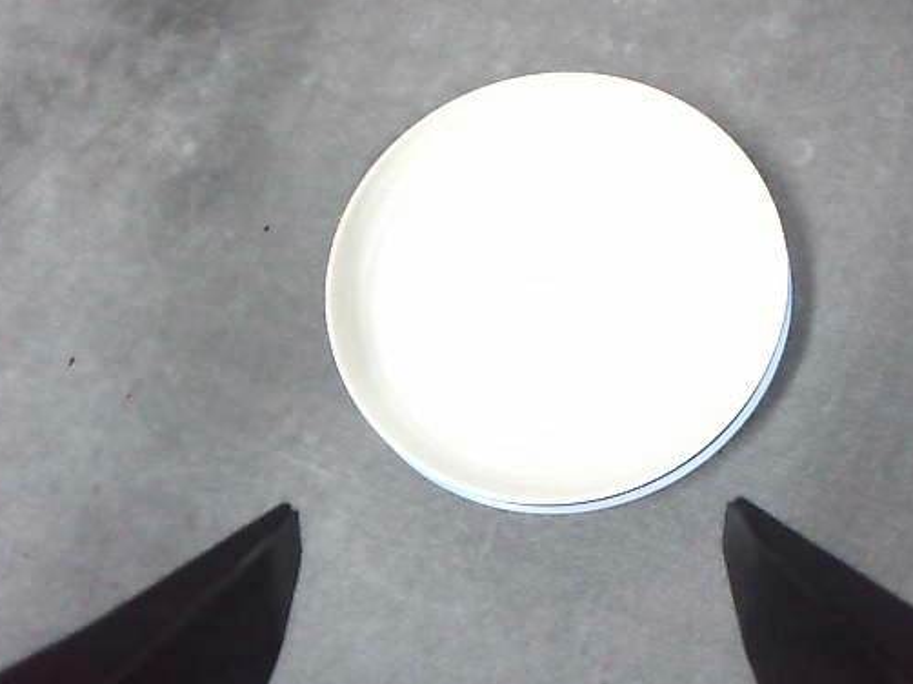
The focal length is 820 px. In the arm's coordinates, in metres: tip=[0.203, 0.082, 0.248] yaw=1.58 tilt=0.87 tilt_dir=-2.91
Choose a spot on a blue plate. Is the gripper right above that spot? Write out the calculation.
Blue plate: at (766, 368)
Spot straight below the gripper: (655, 669)
Error right in the picture ≈ 0.056 m
Error up in the picture ≈ 0.110 m
Picture right, in the arm's axes = (cos(yaw), sin(yaw)) = (cos(1.58), sin(1.58)) = (-0.009, 1.000)
Picture up, in the arm's axes = (-sin(yaw), cos(yaw)) = (-1.000, -0.009)
Move = error right × picture right + error up × picture up = 0.056 × (-0.009, 1.000) + 0.110 × (-1.000, -0.009) = (-0.111, 0.055) m
Goal = tip + move = (0.203, 0.082) + (-0.111, 0.055) = (0.092, 0.137) m
Length of the move = √((-0.111)² + 0.055²) = 0.124 m
Lined up (within 0.02 m)? 0.124 ≥ 0.02, so no
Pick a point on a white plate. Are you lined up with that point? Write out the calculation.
White plate: at (561, 281)
Spot straight below the gripper: (655, 669)
Error right in the picture ≈ -0.030 m
Error up in the picture ≈ 0.170 m
Picture right, in the arm's axes = (cos(yaw), sin(yaw)) = (cos(1.58), sin(1.58)) = (-0.009, 1.000)
Picture up, in the arm's axes = (-sin(yaw), cos(yaw)) = (-1.000, -0.009)
Move = error right × picture right + error up × picture up = -0.030 × (-0.009, 1.000) + 0.170 × (-1.000, -0.009) = (-0.170, -0.032) m
Goal = tip + move = (0.203, 0.082) + (-0.170, -0.032) = (0.033, 0.050) m
Length of the move = √((-0.170)² + (-0.032)²) = 0.173 m
Lined up (within 0.02 m)? 0.173 ≥ 0.02, so no
